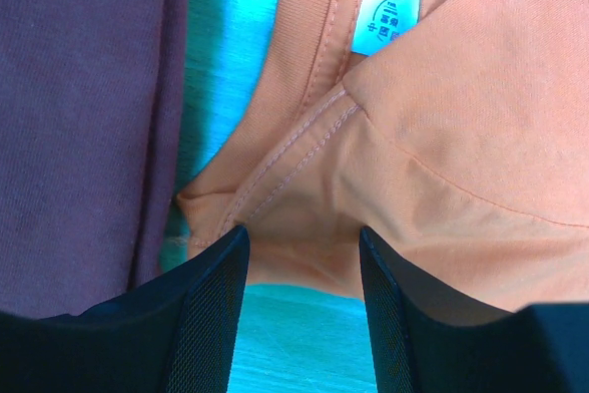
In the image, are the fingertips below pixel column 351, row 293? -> No.
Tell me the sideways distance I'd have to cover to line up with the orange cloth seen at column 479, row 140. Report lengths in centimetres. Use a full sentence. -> The left/right gap between the gripper fingers and the orange cloth seen at column 479, row 140 measures 6.5 cm right.
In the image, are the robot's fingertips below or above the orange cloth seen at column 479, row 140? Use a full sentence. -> In the image, the robot's fingertips are below the orange cloth seen at column 479, row 140.
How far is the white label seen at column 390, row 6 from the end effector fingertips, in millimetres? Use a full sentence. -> The distance separating the white label seen at column 390, row 6 from the fingertips is 87 mm.
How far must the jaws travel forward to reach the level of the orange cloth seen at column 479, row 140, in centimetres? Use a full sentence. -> Ignoring sideways offset, the orange cloth seen at column 479, row 140 is ahead of the fingertips along the tool axis by 2.3 cm.
